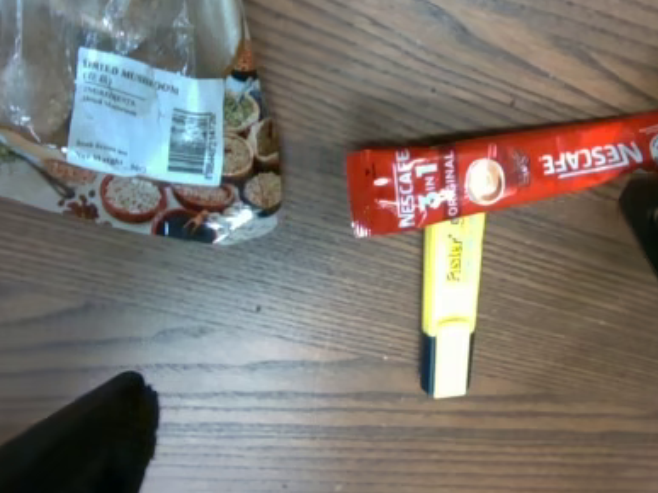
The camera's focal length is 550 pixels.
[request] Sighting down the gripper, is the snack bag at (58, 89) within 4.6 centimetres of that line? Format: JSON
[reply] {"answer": false}
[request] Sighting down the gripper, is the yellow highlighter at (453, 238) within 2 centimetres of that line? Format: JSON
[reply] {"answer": false}
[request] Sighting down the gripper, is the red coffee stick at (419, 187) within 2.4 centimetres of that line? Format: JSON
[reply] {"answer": true}
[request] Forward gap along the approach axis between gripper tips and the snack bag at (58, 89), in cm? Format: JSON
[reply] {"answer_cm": 9.8}
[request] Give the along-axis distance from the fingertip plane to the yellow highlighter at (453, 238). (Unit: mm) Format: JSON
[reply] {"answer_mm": 132}
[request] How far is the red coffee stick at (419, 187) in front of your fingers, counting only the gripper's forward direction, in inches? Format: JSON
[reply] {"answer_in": 4.7}
